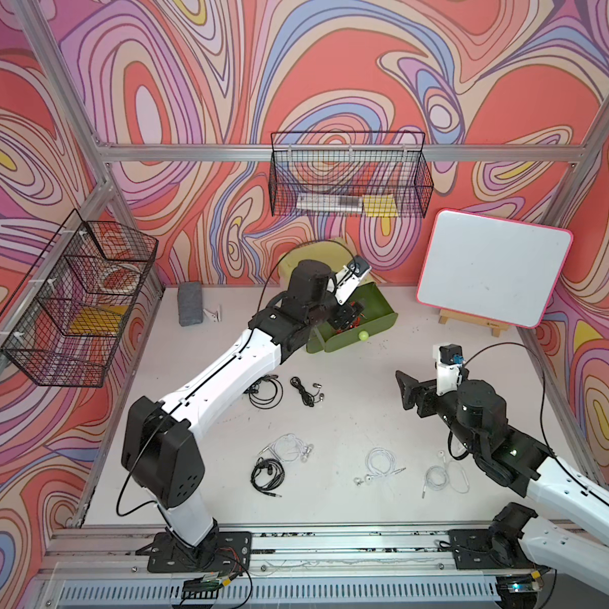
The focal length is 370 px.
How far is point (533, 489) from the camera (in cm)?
53.3
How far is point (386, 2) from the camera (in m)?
0.72
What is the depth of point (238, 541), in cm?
75.7
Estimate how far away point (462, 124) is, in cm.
88.5
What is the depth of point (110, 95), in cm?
82.1
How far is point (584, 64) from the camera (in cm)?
78.4
